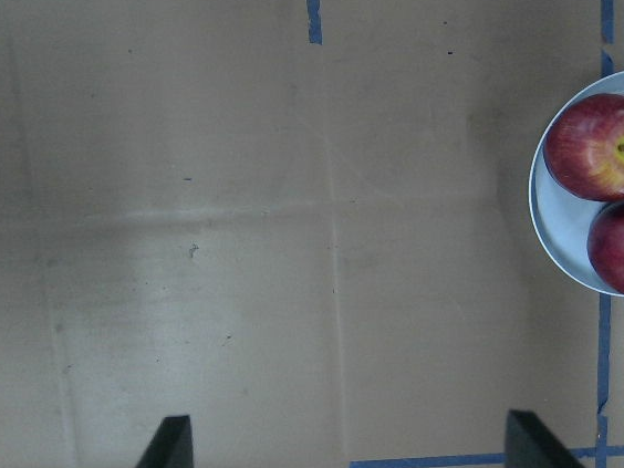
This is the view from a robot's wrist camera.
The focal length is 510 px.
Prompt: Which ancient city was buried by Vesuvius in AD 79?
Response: Pompeii

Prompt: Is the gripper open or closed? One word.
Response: Open

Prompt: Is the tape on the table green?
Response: No, the tape on the table is blue.

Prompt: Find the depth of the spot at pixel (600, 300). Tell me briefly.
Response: 44.2cm.

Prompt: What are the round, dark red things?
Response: They are apples.

